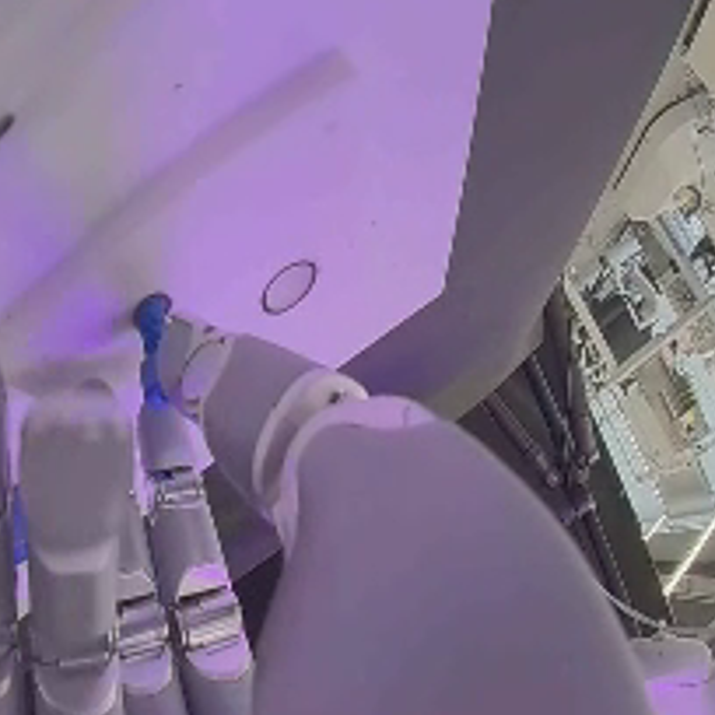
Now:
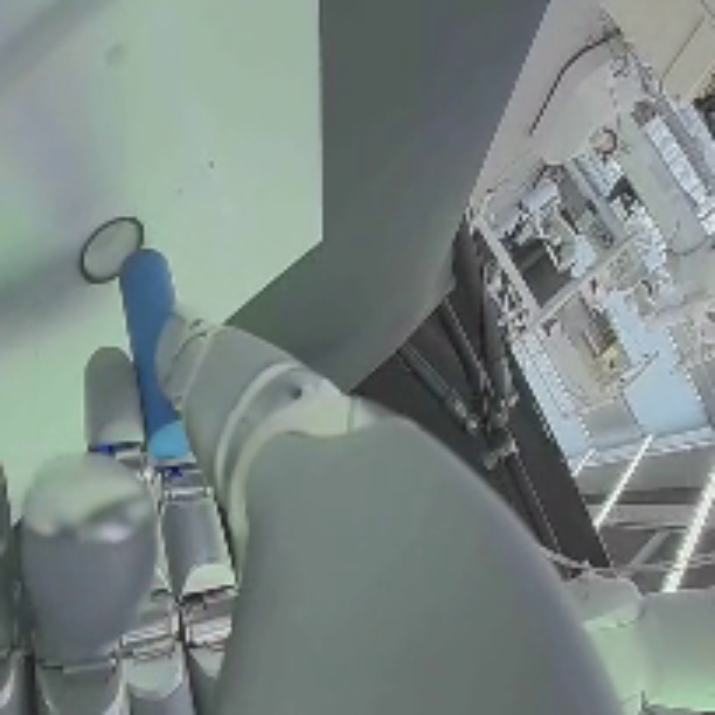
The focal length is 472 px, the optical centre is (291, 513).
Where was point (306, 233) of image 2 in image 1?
[432, 285]
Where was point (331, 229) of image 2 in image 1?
[452, 282]
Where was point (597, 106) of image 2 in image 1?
[682, 163]
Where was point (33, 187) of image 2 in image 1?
[244, 225]
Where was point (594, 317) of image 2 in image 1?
[673, 379]
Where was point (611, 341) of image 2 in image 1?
[689, 405]
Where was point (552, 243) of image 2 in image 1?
[632, 300]
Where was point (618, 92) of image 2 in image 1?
[702, 149]
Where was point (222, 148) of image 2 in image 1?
[386, 211]
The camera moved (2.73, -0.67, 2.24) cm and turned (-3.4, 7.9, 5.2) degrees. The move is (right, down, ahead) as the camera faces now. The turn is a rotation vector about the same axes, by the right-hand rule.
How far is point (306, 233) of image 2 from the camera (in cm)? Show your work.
Match in image 1: (432, 285)
Lens distortion: too large to triangulate
Depth by eye ≈ 22.1 cm
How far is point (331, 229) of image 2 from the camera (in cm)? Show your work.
Match in image 1: (452, 282)
Lens distortion: too large to triangulate
Depth by eye ≈ 23.5 cm
